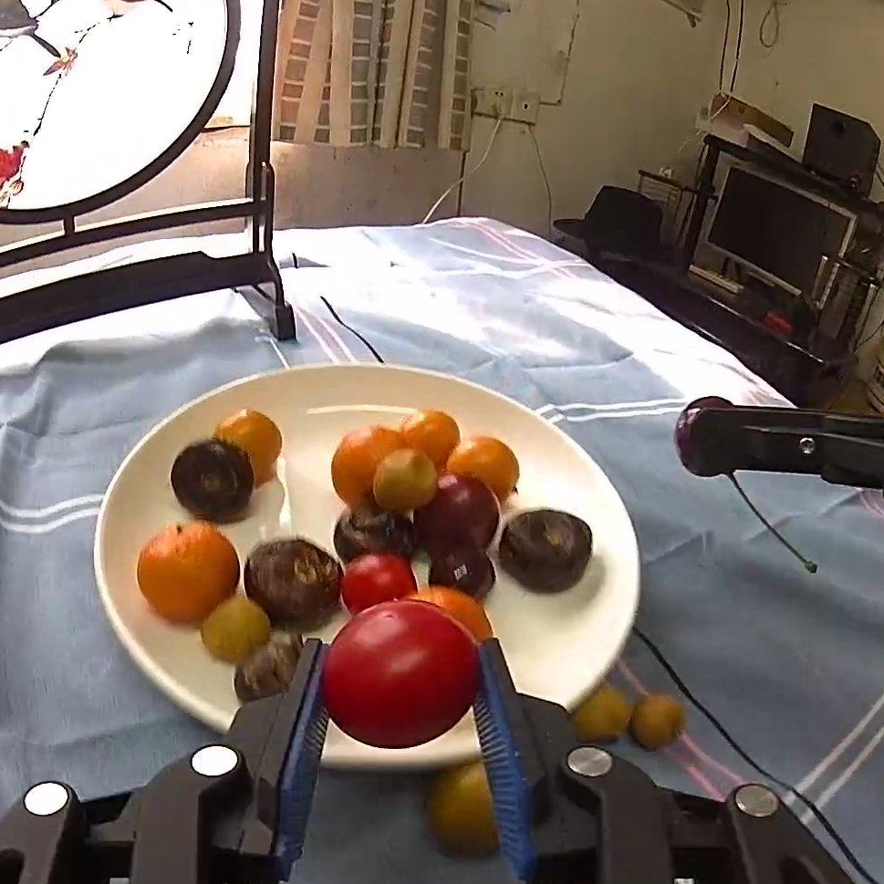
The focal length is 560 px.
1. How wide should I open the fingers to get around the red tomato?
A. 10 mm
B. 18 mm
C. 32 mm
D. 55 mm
C
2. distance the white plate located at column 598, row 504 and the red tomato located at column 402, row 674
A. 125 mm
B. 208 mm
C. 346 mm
B
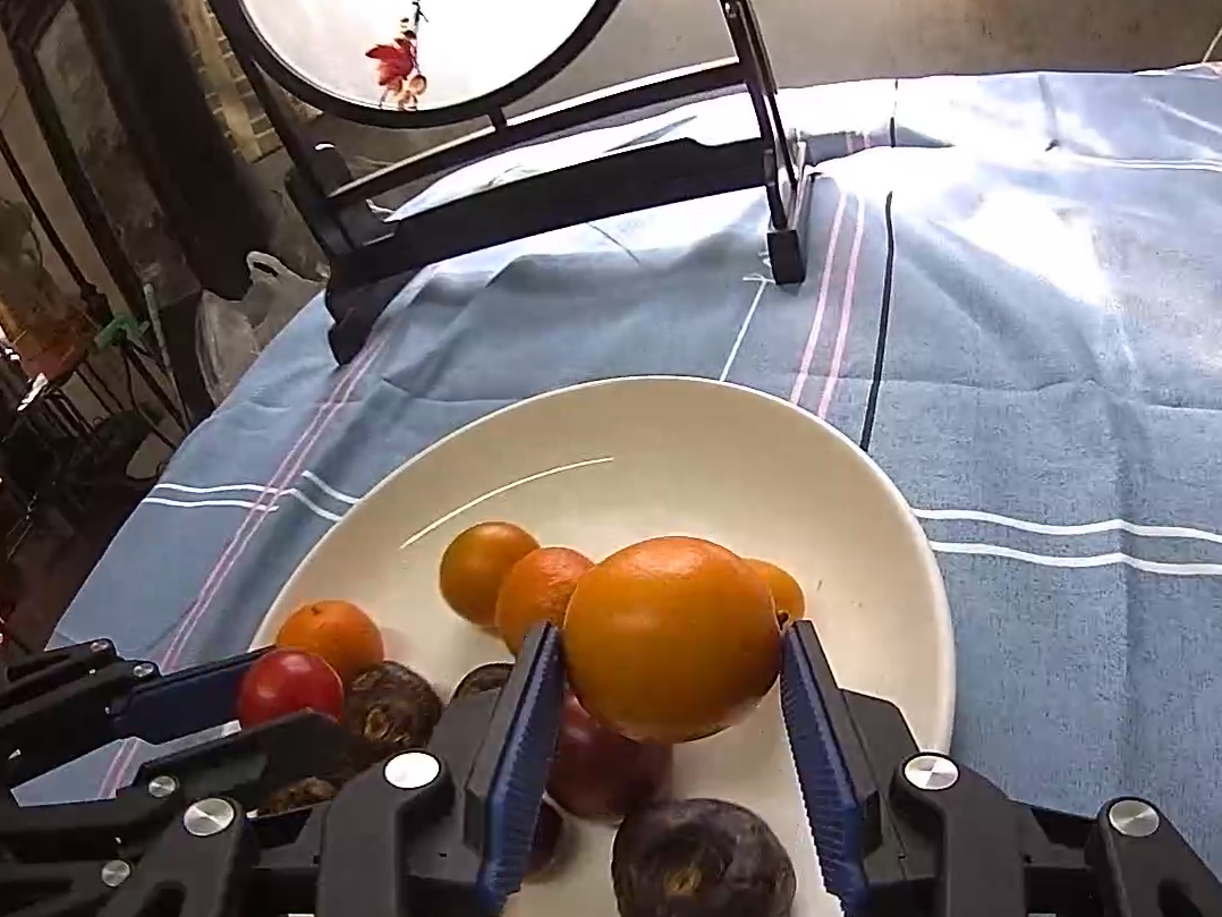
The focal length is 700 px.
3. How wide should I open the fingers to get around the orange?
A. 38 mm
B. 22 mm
A
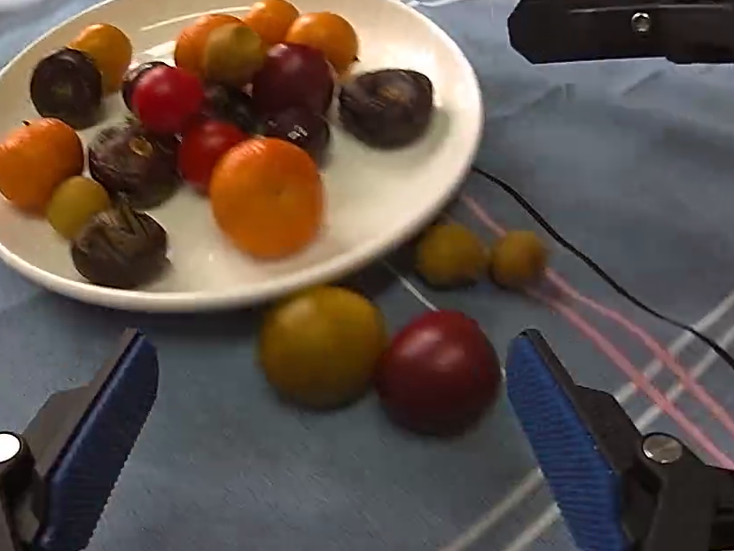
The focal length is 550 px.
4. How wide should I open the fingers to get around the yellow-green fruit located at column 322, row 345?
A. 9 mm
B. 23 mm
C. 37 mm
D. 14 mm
C
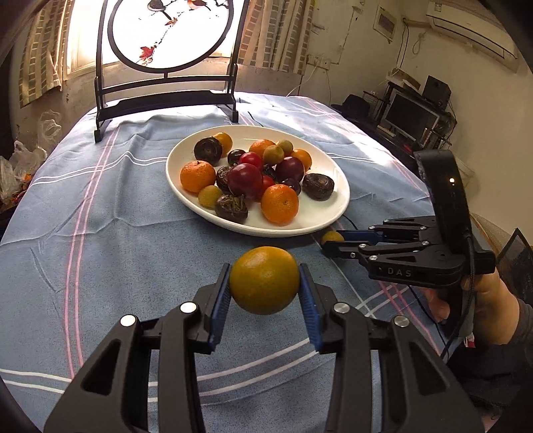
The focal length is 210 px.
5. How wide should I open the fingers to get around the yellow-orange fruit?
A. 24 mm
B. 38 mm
B
